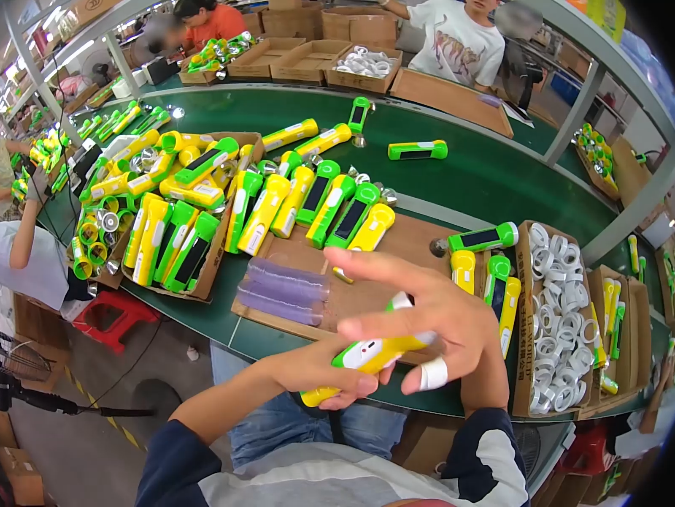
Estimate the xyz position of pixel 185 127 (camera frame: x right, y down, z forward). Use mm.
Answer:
(-760, -652, 1050)

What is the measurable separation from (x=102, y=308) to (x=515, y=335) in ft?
6.037

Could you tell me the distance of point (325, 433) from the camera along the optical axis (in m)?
0.453

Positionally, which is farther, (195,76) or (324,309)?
(195,76)

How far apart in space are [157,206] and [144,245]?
78 millimetres

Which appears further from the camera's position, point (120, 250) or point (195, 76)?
point (195, 76)

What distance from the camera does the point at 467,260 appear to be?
472mm

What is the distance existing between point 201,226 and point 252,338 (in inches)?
9.76

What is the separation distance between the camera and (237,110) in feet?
4.606

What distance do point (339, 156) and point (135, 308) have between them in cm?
113.1

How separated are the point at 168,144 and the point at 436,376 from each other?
0.603 meters

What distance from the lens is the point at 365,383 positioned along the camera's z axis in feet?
0.670

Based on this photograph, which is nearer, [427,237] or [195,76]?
[427,237]

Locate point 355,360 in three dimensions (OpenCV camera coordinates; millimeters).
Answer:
(18, 96, 220)

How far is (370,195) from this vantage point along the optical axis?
0.527 metres

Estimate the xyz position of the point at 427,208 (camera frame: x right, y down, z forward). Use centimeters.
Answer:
(20.2, -9.9, 55.1)

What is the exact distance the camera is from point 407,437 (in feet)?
2.544

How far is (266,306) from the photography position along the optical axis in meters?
0.432

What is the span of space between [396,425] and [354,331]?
19.03 inches

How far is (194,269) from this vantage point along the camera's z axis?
0.434 m

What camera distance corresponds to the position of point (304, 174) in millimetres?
545
